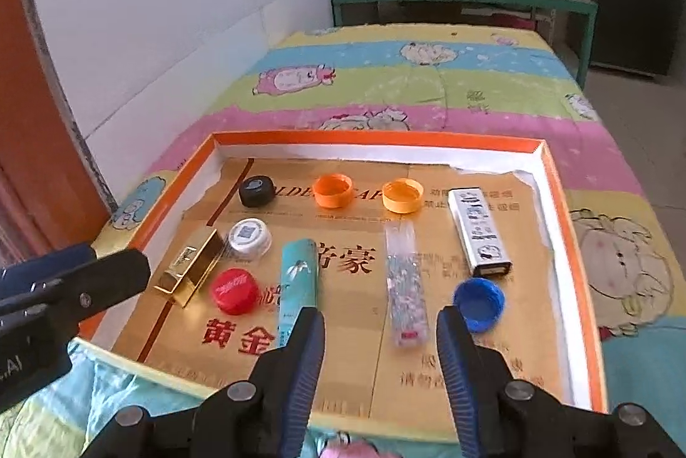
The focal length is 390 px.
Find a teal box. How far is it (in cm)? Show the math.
Pixel: (297, 281)
Opposite edges: (279, 292), (319, 293)
Apparent span = sqrt((319 - 279)**2 + (293 - 292)**2) = 40 px
True span ~ 2.4 cm
Distance = focal length * true span / apparent span = 390 * 2.4 / 40 = 23.4 cm
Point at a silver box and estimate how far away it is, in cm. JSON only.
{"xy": [479, 232], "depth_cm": 24.6}
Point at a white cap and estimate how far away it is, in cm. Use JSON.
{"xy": [250, 237], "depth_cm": 25.3}
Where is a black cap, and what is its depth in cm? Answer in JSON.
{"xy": [256, 191], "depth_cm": 29.5}
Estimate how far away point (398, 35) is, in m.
0.630
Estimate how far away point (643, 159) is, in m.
1.206
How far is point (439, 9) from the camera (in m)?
1.640
